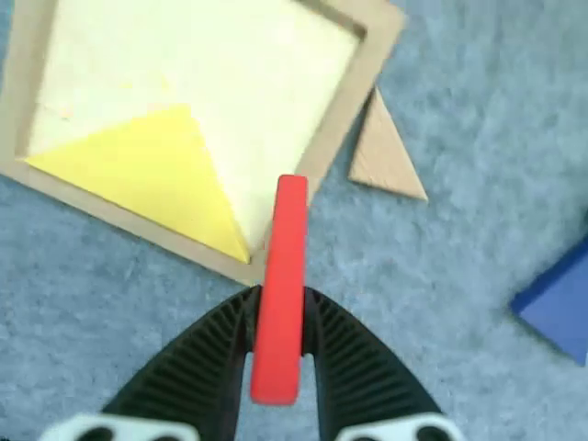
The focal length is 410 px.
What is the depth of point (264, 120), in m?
0.161
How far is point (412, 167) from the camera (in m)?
0.160
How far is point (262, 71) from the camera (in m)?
0.153
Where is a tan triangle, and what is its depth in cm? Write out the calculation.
Location: (385, 148)
Edge pixels: (350, 167), (402, 143)
Size in pixels = √((402 - 350)² + (167 - 143)²) = 57 px
Actual size ≈ 2.2 cm
Depth = focal length · actual size / size in pixels = 410 · 2.2 / 57 = 15.8 cm
